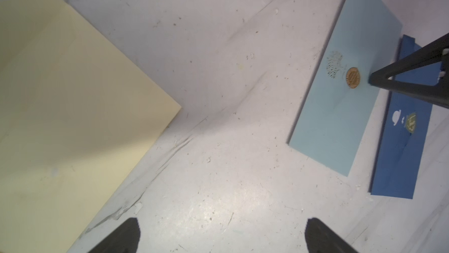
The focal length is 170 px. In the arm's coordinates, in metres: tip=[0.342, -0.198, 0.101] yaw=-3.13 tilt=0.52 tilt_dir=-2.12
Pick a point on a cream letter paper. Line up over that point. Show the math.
Cream letter paper: pixel (65, 113)
Where the gripper would land: (201, 182)
Gap right in the picture ≈ -0.109 m
Gap up in the picture ≈ 0.063 m
Picture right, in the arm's axes = (cos(yaw), sin(yaw)) = (cos(-3.13), sin(-3.13)) = (-1.000, -0.012)
Picture up, in the arm's axes = (-sin(yaw), cos(yaw)) = (0.012, -1.000)
Move = gap right × picture right + gap up × picture up = -0.109 × (-1.000, -0.012) + 0.063 × (0.012, -1.000) = (0.110, -0.062) m
Target = tip + move = (0.342, -0.198) + (0.110, -0.062) = (0.452, -0.260) m
Length of the move = √(0.110² + (-0.062)²) = 0.126 m
Lined up to begin with (within 0.02 m)? 0.126 ≥ 0.02, so no
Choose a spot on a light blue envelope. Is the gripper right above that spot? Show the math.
Light blue envelope: pixel (339, 118)
Where the gripper would land: (201, 182)
Gap right in the picture ≈ 0.183 m
Gap up in the picture ≈ 0.062 m
Picture right, in the arm's axes = (cos(yaw), sin(yaw)) = (cos(-3.13), sin(-3.13)) = (-1.000, -0.012)
Picture up, in the arm's axes = (-sin(yaw), cos(yaw)) = (0.012, -1.000)
Move = gap right × picture right + gap up × picture up = 0.183 × (-1.000, -0.012) + 0.062 × (0.012, -1.000) = (-0.182, -0.064) m
Target = tip + move = (0.342, -0.198) + (-0.182, -0.064) = (0.160, -0.262) m
Length of the move = √((-0.182)² + (-0.064)²) = 0.193 m
Lined up (within 0.02 m)? 0.193 ≥ 0.02, so no
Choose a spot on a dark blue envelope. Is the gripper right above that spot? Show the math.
Dark blue envelope: pixel (401, 150)
Where the gripper would land: (201, 182)
Gap right in the picture ≈ 0.306 m
Gap up in the picture ≈ 0.017 m
Picture right, in the arm's axes = (cos(yaw), sin(yaw)) = (cos(-3.13), sin(-3.13)) = (-1.000, -0.012)
Picture up, in the arm's axes = (-sin(yaw), cos(yaw)) = (0.012, -1.000)
Move = gap right × picture right + gap up × picture up = 0.306 × (-1.000, -0.012) + 0.017 × (0.012, -1.000) = (-0.306, -0.021) m
Target = tip + move = (0.342, -0.198) + (-0.306, -0.021) = (0.036, -0.219) m
Length of the move = √((-0.306)² + (-0.021)²) = 0.307 m
Lined up (within 0.02 m)? 0.307 ≥ 0.02, so no
